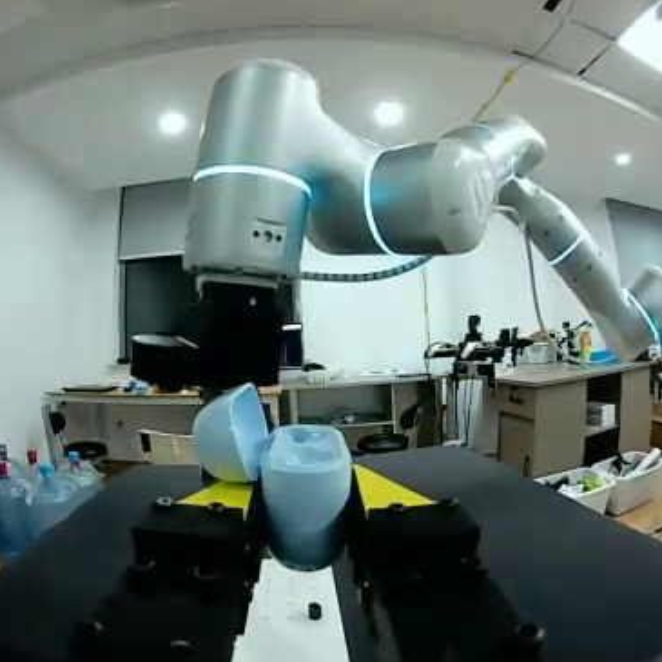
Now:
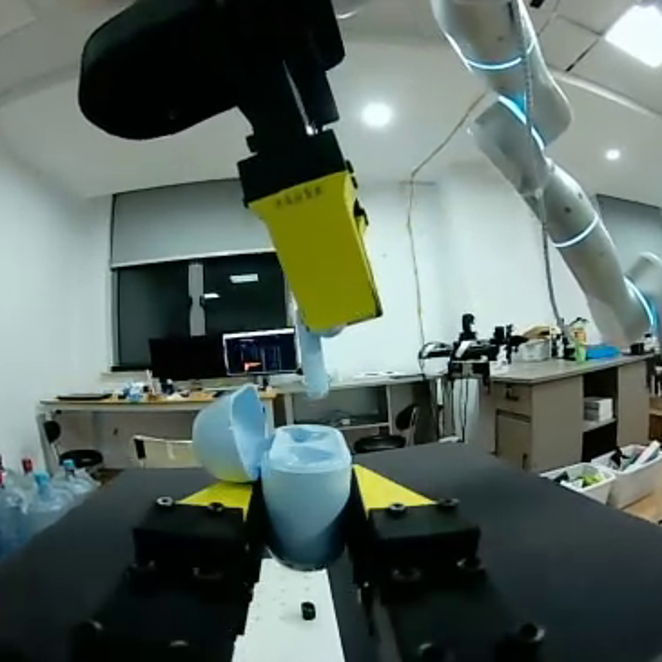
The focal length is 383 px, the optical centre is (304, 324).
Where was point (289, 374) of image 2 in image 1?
[294, 370]
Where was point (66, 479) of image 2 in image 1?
[70, 471]
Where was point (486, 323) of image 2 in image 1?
[492, 326]
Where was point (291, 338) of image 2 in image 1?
[297, 334]
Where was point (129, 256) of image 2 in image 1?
[137, 249]
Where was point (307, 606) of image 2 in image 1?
[314, 606]
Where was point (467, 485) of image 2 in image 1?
[467, 488]
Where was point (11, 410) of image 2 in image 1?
[17, 401]
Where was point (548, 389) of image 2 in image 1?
[552, 392]
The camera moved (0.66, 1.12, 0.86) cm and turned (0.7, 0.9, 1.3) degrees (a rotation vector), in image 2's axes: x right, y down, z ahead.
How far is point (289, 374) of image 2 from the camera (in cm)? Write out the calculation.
Same point in image 1: (294, 370)
Lens distortion: small
With the camera's turn undone = (294, 370) rotated by (-0.7, -0.9, -1.3) degrees = (289, 375)
Parallax in y = 375 - 374 = 1 px, too small to triangulate
Depth ~ 272.3 cm
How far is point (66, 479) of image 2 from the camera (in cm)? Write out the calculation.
Same point in image 1: (70, 471)
Lens distortion: too large to triangulate
Depth ~ 143.2 cm
